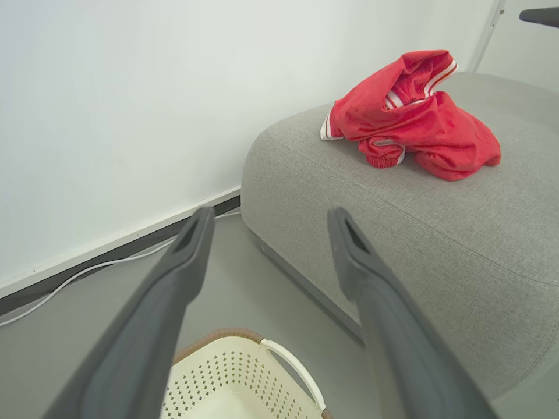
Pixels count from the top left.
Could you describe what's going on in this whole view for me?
A crumpled red garment with white trim lies on a rounded grey upholstered seat beside a white wall. Below it, a cream-coloured basket with small holes sits on a grey floor, and a pale cable runs along the base of the wall. Two dark gripper fingers reach into the view from the bottom.
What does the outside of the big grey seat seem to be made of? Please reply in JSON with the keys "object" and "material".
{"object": "grey seat", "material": "fabric"}
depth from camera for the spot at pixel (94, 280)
54.2 cm.
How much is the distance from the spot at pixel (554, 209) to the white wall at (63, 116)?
67.7 cm.
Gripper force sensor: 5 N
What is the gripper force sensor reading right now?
5 N
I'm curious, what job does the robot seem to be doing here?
Probably putting laundry in a basket.
